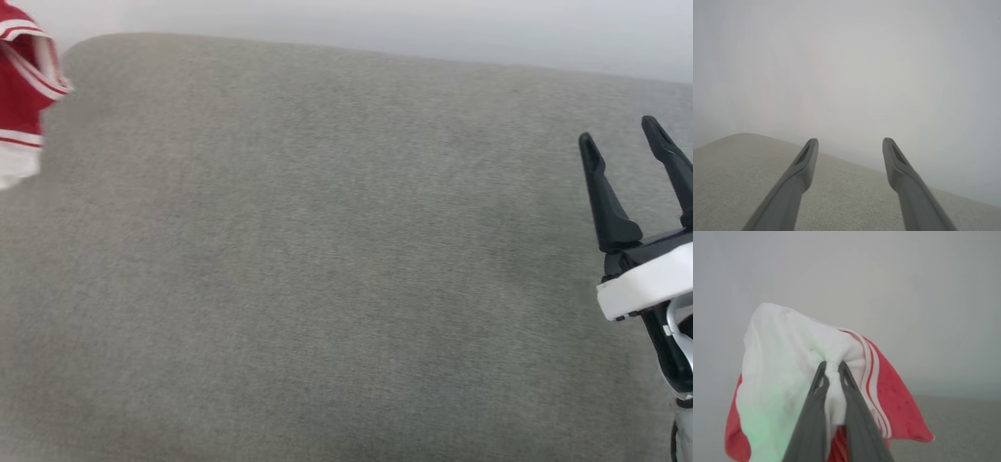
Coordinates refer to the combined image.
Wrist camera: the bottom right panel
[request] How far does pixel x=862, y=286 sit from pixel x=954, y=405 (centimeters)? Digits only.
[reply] 40.3
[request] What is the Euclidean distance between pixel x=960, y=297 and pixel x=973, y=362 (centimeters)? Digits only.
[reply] 22.0
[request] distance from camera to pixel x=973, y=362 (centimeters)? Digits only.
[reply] 49.4
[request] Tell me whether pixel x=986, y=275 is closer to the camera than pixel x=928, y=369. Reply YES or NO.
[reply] YES
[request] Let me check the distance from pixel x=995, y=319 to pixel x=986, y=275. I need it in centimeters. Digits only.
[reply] 12.3
